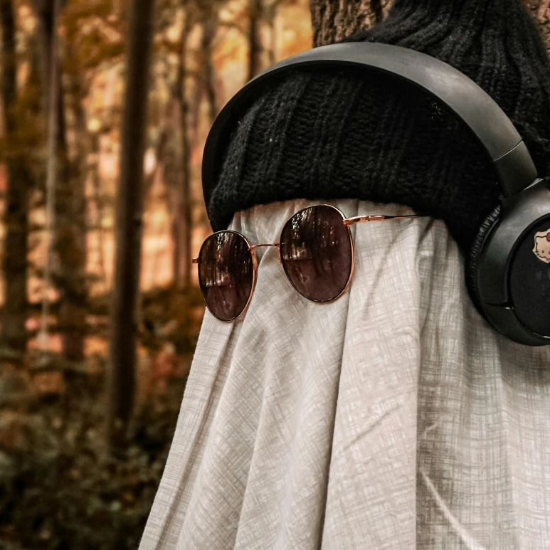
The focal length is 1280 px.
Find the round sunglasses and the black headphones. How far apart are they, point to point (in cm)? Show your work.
Round sunglasses: pixel (297, 252), depth ≈ 57.9 cm
Black headphones: pixel (526, 226), depth ≈ 55.4 cm
Gap in the image plane ≈ 9.9 cm
Depth gap = 57.9 - 55.4 = 2.5 cm
Total distance = √(gap in the image plane² + depth gap²) = √(9.9² + 2.5²) = 10.2 cm
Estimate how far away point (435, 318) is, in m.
0.582
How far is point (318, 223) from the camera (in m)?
0.573
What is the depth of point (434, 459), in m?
0.570
